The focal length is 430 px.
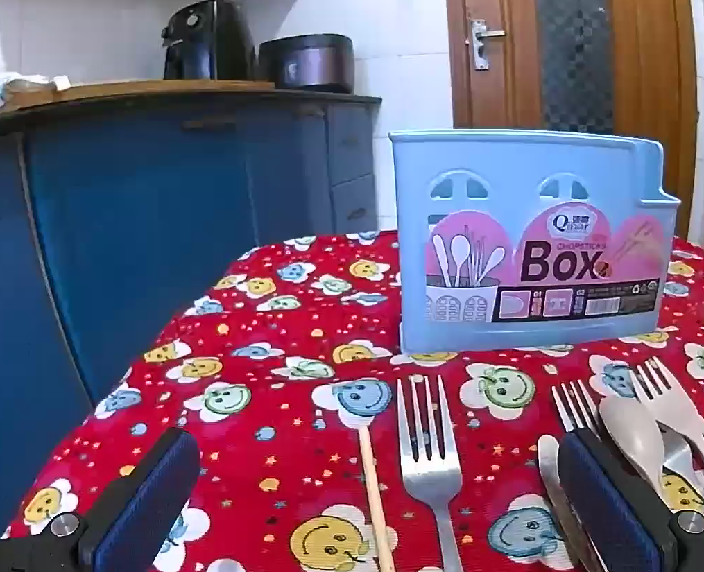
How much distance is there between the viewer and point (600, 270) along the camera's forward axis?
0.765ft

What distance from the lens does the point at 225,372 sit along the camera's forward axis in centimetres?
26.0

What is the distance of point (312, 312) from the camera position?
1.114 ft

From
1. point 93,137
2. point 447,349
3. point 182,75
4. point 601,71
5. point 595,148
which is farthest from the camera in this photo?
point 601,71

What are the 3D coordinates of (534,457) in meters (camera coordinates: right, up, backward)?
(0.081, -0.076, -0.168)

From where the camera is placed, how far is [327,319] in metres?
0.335

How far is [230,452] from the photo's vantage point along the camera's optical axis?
188 mm

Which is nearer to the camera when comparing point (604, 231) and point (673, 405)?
point (673, 405)

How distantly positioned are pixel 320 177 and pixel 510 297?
0.961 m

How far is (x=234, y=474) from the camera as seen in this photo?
6.92 inches

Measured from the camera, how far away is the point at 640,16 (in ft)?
3.209

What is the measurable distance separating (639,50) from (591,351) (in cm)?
141.2

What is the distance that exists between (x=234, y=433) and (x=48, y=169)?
0.444 meters

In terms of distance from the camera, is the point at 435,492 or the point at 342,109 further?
the point at 342,109

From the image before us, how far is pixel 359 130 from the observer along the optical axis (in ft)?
4.478

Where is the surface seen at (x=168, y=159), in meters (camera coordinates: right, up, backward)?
(-0.294, 0.203, -0.618)

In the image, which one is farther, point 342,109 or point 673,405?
point 342,109

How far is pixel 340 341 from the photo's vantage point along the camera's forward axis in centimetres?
30.4

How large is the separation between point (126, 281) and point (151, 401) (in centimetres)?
40.3

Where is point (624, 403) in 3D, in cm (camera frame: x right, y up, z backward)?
(13.5, -5.8, -17.6)

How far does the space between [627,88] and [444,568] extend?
152.3 centimetres

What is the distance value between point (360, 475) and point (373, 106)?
4.869ft

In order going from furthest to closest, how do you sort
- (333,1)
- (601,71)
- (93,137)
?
(333,1), (601,71), (93,137)
